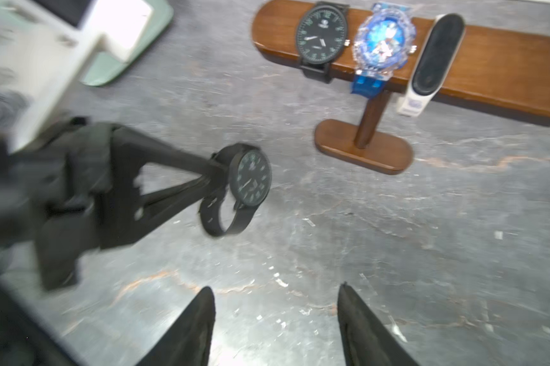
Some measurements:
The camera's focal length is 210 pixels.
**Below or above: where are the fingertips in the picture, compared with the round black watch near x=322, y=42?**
Below.

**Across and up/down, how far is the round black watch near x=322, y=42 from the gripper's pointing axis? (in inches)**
Right: 1.3 in, then up: 3.9 in.

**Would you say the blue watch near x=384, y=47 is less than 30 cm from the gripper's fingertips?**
Yes.

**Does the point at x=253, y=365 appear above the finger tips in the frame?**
No.

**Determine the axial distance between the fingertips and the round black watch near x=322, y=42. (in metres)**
Approx. 0.129 m.

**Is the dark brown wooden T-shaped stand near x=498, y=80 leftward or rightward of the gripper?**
Right.

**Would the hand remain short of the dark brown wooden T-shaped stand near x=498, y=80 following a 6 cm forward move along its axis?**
Yes.

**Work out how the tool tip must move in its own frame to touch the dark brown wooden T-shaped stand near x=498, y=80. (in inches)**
Right: 5.5 in, then up: 3.0 in, then forward: 3.3 in.

